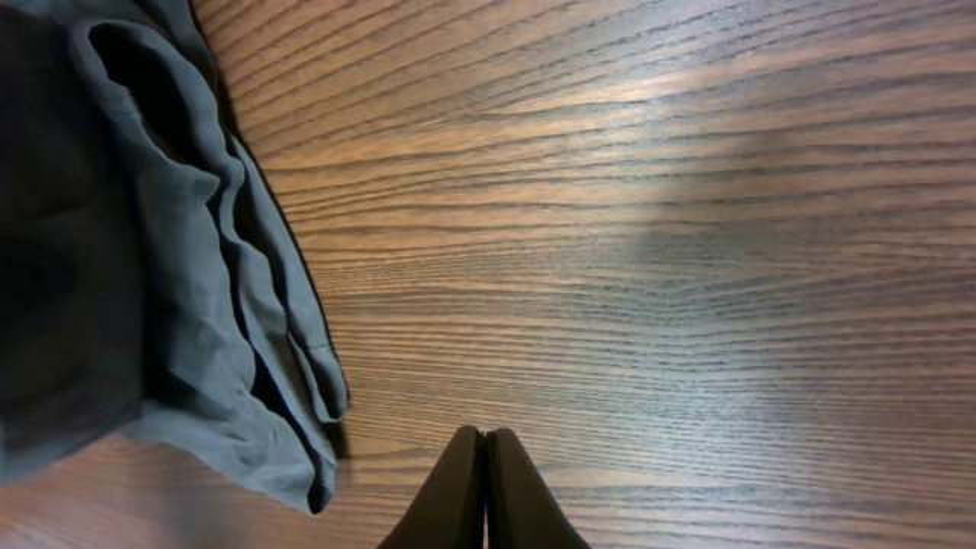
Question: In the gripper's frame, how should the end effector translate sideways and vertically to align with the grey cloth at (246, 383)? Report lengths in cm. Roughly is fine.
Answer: left by 14 cm / down by 11 cm

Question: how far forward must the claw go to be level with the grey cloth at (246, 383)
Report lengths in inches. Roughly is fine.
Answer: 6 in

